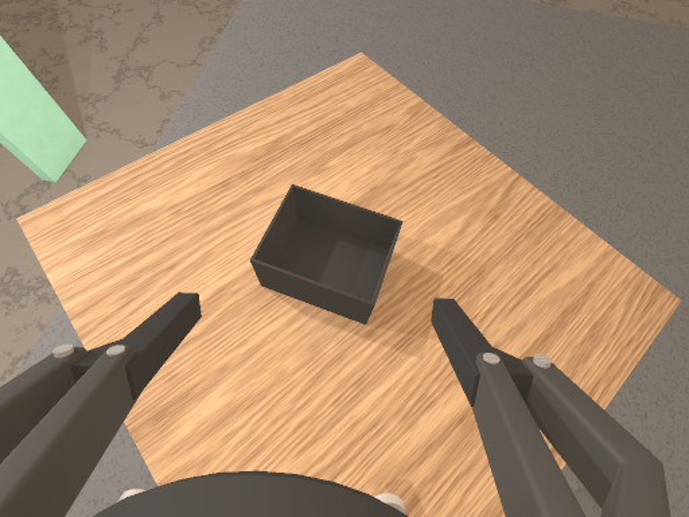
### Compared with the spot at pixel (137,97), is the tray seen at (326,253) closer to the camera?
Yes

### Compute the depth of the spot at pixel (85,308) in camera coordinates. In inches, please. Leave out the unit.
10.4

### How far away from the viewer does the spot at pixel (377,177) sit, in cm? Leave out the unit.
34.2

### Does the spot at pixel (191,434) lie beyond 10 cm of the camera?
Yes

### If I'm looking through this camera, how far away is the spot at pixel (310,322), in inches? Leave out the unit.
10.7

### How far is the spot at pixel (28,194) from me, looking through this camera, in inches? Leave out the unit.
52.1

